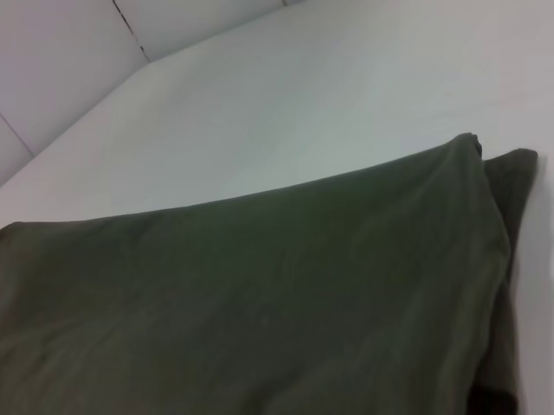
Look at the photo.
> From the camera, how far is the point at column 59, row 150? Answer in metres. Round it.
Approximately 0.94 m
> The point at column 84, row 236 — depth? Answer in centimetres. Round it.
Approximately 52 cm
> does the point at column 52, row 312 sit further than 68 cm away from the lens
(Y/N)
N
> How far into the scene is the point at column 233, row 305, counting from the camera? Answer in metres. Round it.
Approximately 0.31 m
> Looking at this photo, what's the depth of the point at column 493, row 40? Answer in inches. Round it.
Approximately 18 in
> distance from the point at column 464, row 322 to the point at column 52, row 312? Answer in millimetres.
Approximately 321 mm
